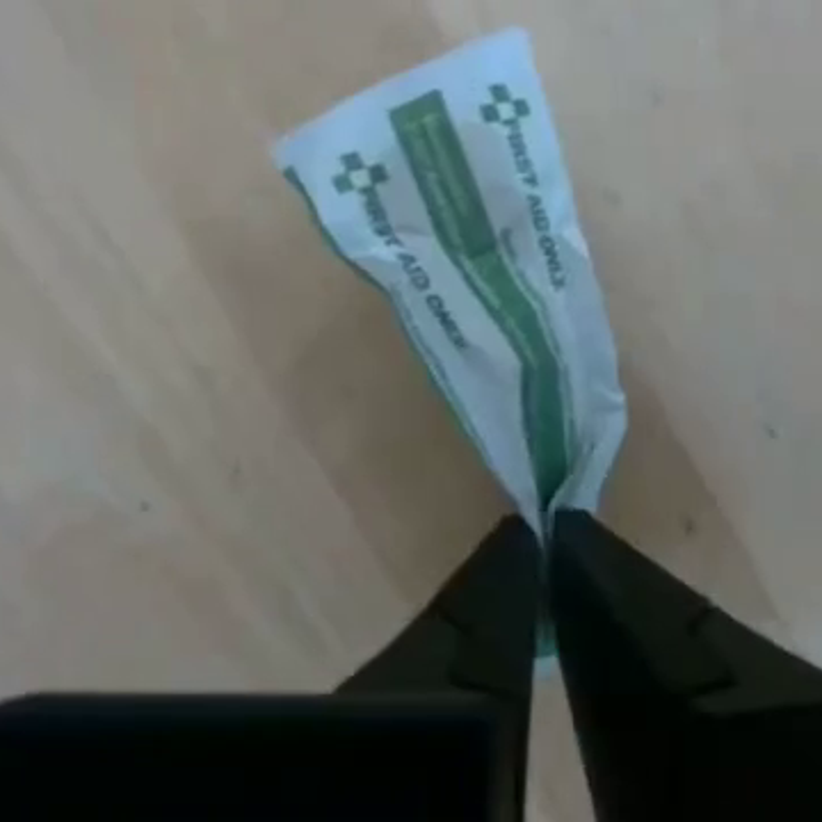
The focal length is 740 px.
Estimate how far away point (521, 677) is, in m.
0.06
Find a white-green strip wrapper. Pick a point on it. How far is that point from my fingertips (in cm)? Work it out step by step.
Where the fingertips would meet: at (538, 541), depth: about 10.9 cm
White-green strip wrapper: at (425, 167), depth: about 9.4 cm
Forward = object depth - fingertip depth = 9.4 - 10.9 = -1.5 cm
Right of the fingertips: about -1.6 cm
Down from the fingertips: about -5.0 cm
Straight-line distance = sqrt(forward^2 + right^2 + down^2) = sqrt((-1.5)^2 + (-1.6)^2 + (-5.0)^2) = 5.5 cm
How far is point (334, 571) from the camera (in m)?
0.11
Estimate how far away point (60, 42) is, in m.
0.10
